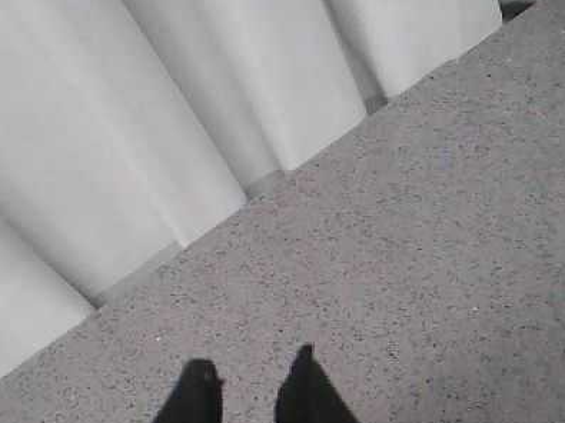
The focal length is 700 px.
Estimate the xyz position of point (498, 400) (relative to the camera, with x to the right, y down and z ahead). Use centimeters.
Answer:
(13.4, 11.8, 44.9)

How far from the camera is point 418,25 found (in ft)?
1.926

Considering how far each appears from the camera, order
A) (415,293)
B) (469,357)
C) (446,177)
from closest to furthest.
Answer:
1. (469,357)
2. (415,293)
3. (446,177)

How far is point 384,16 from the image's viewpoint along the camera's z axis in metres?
0.567

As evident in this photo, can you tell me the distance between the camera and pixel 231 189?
0.582m

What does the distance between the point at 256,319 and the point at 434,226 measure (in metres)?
0.151

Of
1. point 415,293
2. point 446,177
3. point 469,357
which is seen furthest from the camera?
point 446,177

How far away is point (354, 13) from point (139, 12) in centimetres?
18.3

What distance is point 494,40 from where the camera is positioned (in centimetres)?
63.9

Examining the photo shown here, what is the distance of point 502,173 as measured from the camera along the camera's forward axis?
0.552 m

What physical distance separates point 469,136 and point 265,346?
0.784 ft

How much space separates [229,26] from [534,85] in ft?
0.888

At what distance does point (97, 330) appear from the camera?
22.17 inches

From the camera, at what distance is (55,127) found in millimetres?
475

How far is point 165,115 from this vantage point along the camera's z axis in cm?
48.9

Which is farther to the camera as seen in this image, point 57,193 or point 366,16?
point 366,16

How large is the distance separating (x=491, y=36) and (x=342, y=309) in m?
0.296

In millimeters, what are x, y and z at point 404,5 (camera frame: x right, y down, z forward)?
(96, -164, 566)

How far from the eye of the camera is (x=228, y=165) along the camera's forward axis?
59.4cm

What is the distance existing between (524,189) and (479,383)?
15.9cm

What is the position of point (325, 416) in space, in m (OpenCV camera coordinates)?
(0.006, 0.027, 0.093)

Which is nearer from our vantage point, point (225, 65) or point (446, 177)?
point (225, 65)

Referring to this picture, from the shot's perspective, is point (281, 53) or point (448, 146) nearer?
point (281, 53)
